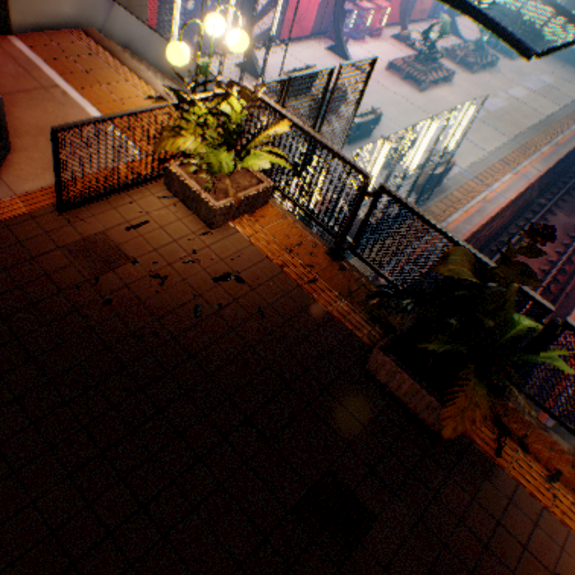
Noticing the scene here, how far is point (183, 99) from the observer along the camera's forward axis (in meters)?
5.45

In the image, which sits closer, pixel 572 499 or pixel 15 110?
pixel 572 499

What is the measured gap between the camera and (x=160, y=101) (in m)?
5.58

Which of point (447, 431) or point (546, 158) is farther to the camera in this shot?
point (546, 158)

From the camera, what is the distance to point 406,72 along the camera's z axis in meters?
26.8

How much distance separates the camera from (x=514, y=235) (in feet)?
71.2

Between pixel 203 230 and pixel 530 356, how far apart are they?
408cm

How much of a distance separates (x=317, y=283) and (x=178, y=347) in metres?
1.97

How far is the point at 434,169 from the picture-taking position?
17.2 meters

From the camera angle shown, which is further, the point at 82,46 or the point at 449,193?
the point at 449,193

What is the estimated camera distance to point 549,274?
20.0 meters

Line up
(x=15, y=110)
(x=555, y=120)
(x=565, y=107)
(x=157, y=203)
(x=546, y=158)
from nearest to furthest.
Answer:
(x=157, y=203), (x=15, y=110), (x=546, y=158), (x=555, y=120), (x=565, y=107)

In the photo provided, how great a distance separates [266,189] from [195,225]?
109cm

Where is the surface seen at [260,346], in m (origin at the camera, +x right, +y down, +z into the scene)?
(-0.29, 0.62, 5.42)

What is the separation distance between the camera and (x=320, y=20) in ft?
89.8

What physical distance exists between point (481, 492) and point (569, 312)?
15123mm

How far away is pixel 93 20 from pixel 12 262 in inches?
245

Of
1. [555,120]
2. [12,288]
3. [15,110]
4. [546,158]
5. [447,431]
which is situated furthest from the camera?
[555,120]

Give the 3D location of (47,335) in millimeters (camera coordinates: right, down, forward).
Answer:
(-2340, 444, 4869)

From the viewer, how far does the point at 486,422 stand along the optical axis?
5501 mm

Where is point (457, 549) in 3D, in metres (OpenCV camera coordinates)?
(1.52, 2.32, 4.54)

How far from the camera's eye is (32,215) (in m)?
5.80

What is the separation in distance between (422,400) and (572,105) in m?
35.3
